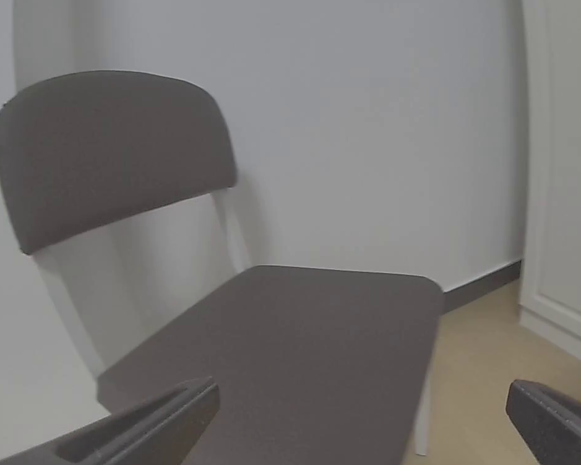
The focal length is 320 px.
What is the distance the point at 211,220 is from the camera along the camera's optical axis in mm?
746

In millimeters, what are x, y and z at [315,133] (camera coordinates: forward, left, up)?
(761, -57, 241)

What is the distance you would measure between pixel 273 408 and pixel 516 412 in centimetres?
25.6

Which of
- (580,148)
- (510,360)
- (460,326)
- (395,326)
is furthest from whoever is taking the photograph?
(460,326)

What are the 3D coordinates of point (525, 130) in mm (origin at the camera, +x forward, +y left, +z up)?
(922, -834, 378)

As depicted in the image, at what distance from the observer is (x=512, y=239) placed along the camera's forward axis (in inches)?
41.13

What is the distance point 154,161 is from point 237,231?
0.753ft

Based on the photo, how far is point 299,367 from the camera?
336 millimetres

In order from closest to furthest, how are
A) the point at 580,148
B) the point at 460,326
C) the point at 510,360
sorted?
the point at 580,148 → the point at 510,360 → the point at 460,326

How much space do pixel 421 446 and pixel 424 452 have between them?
22 mm

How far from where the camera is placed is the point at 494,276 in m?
1.06

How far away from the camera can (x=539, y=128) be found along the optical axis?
25.58 inches

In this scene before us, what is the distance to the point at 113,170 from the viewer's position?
0.41 meters

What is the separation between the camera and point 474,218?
0.96 metres

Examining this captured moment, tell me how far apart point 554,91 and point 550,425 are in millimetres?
869

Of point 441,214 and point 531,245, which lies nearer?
point 531,245

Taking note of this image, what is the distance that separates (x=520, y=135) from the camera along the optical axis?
92.6cm

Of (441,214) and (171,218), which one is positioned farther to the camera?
(441,214)

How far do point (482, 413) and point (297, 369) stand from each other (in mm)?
611

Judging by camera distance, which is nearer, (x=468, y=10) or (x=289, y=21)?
(x=289, y=21)

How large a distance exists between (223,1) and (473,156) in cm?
83.5

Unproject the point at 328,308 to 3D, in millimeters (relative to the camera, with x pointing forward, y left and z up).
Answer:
(438, -50, -105)

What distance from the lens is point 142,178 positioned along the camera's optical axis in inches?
17.48
